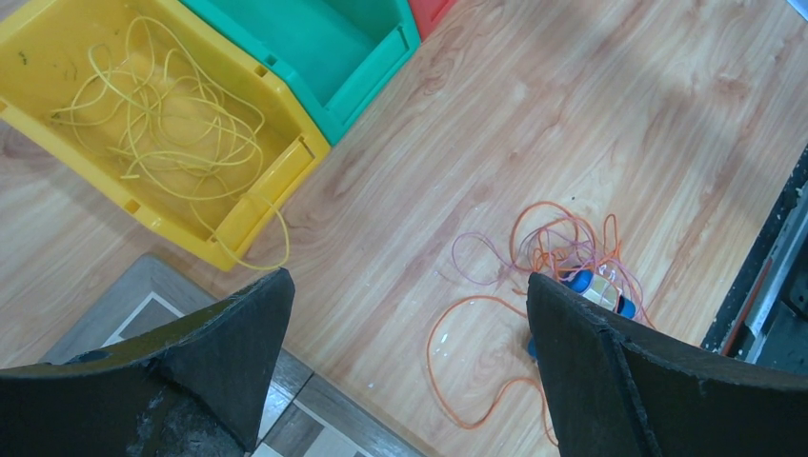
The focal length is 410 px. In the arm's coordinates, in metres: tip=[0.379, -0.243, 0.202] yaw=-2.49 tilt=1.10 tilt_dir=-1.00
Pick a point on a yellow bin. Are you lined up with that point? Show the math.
Yellow bin: at (54, 29)
Where the gripper would land, going straight down: (365, 299)
Error right in the image ~ -0.202 m
Error up in the image ~ 0.155 m
Image right, in the arm's axes = (cos(yaw), sin(yaw)) = (cos(-2.49), sin(-2.49)) = (-0.795, -0.606)
Image up, in the arm's axes = (-sin(yaw), cos(yaw)) = (0.606, -0.795)
Move = error right * image right + error up * image up = -0.202 * (-0.795, -0.606) + 0.155 * (0.606, -0.795) = (0.255, -0.001) m
Goal = tip + move = (0.379, -0.243) + (0.255, -0.001) = (0.634, -0.244) m
Distance to move = sqrt(0.255**2 + (-0.001)**2) = 0.255 m
Lined up (within 0.02 m)? 0.255 >= 0.02, so no
